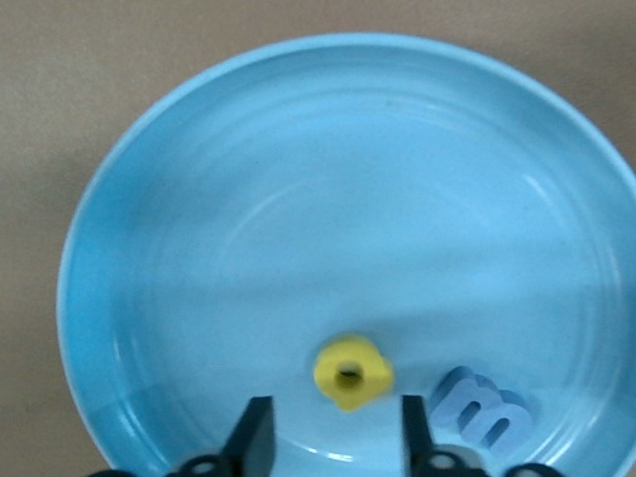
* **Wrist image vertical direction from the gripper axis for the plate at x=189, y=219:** up
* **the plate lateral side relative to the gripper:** left
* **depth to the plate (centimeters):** 15.6
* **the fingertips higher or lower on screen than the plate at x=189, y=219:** lower
